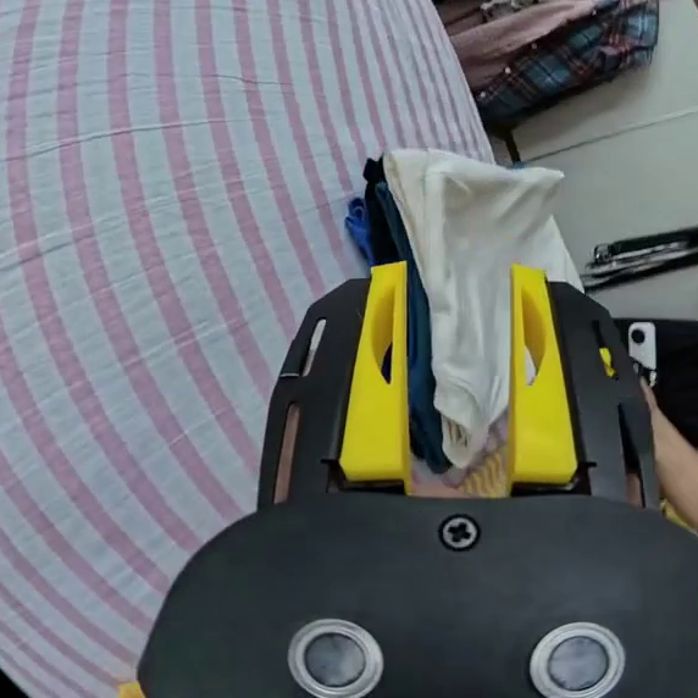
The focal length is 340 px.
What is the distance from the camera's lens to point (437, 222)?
172 millimetres

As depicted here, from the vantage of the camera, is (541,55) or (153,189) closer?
(153,189)

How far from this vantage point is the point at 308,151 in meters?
0.20

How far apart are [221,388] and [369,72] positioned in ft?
0.85

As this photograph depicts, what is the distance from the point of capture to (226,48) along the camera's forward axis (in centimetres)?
15.1

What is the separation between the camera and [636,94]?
42.5 cm

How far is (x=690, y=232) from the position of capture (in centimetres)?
48.5

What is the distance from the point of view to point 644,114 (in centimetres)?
43.7

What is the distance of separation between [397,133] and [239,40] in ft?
0.49

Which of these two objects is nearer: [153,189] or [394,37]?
[153,189]

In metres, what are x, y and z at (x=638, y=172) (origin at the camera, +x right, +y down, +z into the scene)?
(0.666, -0.391, 0.527)

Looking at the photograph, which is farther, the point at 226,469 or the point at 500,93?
the point at 500,93

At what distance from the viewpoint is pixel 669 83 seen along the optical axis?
1.164ft

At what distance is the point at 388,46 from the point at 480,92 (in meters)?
0.50

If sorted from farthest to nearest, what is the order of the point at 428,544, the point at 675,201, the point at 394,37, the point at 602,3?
the point at 675,201 > the point at 602,3 > the point at 394,37 > the point at 428,544

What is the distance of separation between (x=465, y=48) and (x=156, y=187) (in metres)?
0.72

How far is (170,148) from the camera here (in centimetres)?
14.3

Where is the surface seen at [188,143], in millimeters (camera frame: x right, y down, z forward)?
(-89, -96, 149)

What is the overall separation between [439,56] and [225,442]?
41.1 cm

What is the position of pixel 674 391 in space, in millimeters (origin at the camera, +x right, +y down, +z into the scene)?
(808, 166, 624)

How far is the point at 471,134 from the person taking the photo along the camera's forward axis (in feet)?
1.04

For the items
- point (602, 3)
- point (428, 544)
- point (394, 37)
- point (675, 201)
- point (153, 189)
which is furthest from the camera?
point (675, 201)
